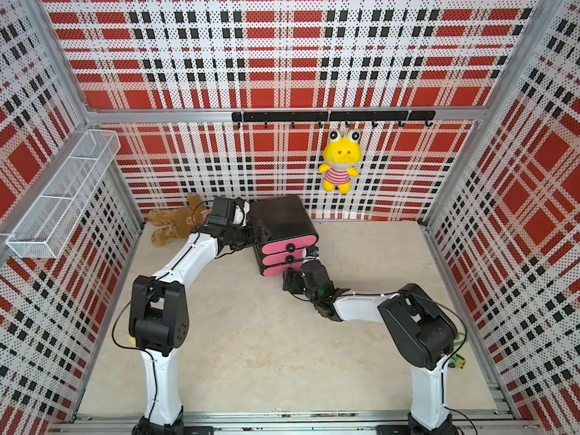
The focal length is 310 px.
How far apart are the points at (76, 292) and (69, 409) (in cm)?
32.2
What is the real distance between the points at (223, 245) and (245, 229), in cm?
14.0
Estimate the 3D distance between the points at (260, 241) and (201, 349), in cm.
36.4
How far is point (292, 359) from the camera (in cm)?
89.2
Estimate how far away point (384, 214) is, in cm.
127.1
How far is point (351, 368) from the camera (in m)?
0.875
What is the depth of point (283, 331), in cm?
95.0
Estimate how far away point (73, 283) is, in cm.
87.7
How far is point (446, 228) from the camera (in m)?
1.174
